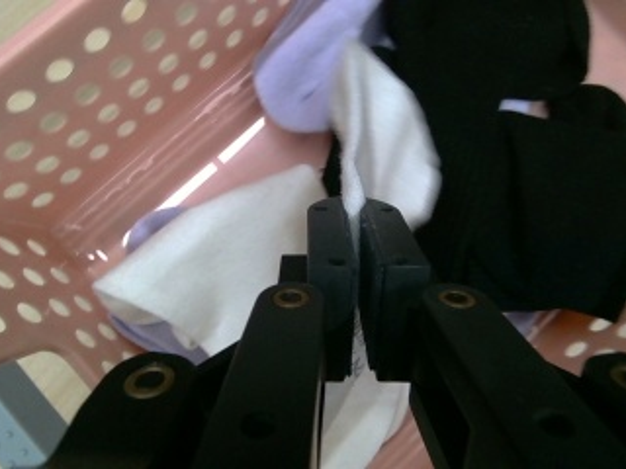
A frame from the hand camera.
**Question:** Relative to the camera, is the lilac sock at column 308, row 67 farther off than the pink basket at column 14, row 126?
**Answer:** yes

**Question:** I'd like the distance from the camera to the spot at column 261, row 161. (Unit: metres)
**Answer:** ~0.200 m

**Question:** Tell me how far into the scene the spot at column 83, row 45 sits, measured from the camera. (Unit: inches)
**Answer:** ~5.2 in

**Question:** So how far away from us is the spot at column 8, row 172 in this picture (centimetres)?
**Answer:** ~15.1 cm

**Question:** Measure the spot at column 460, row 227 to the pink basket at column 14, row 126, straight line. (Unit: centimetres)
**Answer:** ~16.3 cm

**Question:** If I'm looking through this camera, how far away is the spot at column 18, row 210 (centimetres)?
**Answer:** ~16.9 cm

